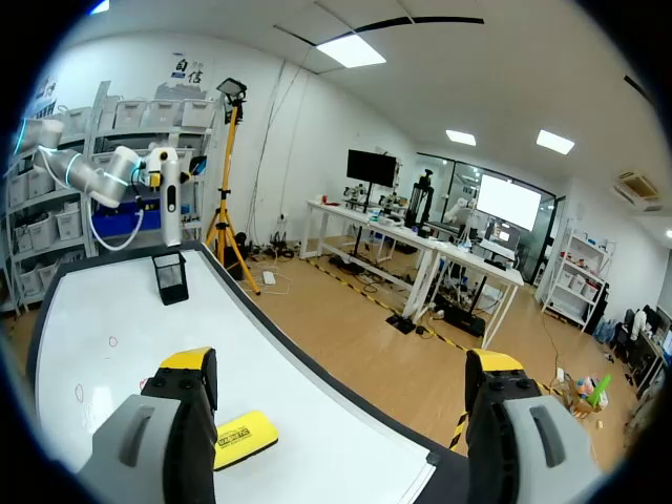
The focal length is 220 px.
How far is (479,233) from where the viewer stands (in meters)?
1.991

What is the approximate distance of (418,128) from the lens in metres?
4.143

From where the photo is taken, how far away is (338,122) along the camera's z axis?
311.9 centimetres

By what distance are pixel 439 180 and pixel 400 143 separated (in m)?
1.459

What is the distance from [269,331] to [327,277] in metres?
2.042

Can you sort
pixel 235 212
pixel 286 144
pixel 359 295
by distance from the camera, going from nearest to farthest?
1. pixel 359 295
2. pixel 235 212
3. pixel 286 144

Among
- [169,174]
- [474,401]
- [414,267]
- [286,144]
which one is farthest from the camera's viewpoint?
[414,267]

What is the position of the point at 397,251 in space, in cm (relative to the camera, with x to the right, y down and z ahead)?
(104.8, -10.3, 406.8)

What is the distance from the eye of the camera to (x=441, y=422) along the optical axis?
3.057 feet

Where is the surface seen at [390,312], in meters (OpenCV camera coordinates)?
(0.460, 0.526, 2.025)

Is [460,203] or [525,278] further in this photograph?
[525,278]

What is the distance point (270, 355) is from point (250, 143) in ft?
8.556

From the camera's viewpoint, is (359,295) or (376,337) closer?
(376,337)

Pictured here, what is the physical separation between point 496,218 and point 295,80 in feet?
9.731

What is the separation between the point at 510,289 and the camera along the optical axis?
5.418ft

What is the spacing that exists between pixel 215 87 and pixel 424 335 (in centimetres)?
317.1

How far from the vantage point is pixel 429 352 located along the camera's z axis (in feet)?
5.078

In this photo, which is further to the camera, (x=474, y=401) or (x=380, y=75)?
(x=380, y=75)

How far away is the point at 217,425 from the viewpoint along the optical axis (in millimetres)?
197

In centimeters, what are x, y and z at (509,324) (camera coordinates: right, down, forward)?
(209.0, 84.5, 206.9)

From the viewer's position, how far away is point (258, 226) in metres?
2.750

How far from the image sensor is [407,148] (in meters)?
4.956

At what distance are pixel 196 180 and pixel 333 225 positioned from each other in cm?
255.9
